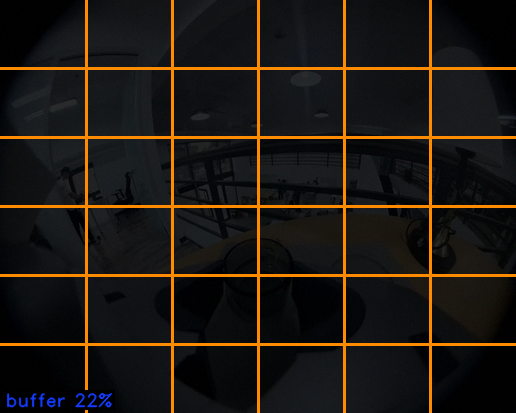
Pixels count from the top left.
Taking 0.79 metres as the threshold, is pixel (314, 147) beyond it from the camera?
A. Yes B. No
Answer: B
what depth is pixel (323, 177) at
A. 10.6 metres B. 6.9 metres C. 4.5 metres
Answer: C
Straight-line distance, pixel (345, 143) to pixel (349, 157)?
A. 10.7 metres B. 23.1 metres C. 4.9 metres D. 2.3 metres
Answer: C
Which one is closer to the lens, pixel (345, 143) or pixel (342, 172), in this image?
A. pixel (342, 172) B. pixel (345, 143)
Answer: B
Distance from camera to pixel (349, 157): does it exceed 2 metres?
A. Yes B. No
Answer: A
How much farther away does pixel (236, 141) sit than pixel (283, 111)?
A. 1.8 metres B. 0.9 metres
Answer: A
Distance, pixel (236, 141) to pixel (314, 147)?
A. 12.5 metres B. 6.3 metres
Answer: B
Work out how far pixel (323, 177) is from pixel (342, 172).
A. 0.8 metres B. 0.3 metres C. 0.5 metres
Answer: A
